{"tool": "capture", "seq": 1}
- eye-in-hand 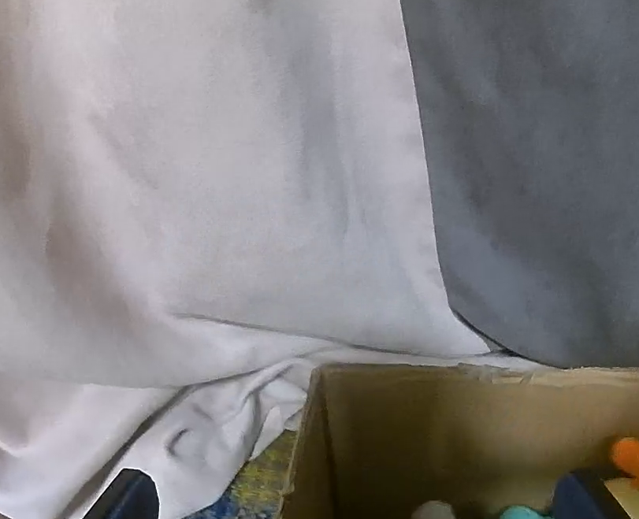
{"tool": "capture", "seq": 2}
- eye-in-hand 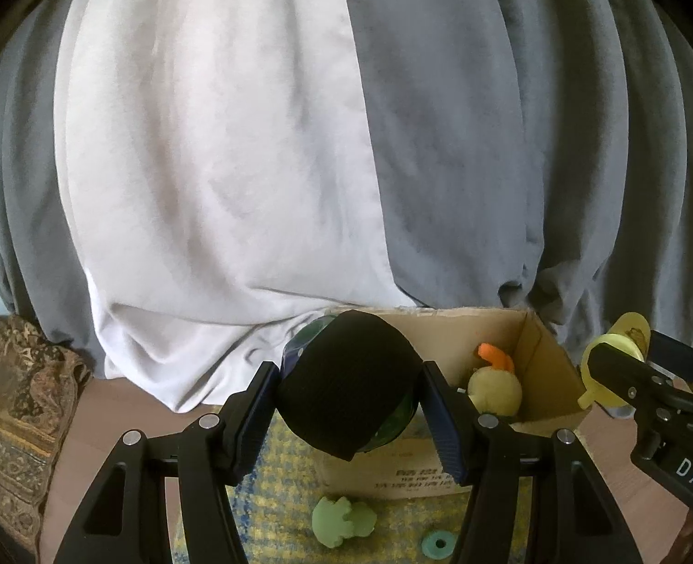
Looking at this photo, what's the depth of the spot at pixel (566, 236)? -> approx. 28.6 centimetres
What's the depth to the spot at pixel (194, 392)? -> approx. 33.4 centimetres
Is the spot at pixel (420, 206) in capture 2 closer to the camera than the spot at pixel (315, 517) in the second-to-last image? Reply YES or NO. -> NO
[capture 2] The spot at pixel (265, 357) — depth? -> approx. 38.1 centimetres
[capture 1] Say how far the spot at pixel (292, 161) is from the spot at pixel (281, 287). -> approx. 8.1 centimetres
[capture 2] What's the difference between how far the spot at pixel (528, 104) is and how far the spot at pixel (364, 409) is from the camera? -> approx. 13.7 centimetres
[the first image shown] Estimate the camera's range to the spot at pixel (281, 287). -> approx. 29.2 centimetres
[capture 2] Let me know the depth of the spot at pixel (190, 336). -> approx. 33.4 centimetres
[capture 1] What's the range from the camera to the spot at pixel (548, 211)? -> approx. 28.0 centimetres
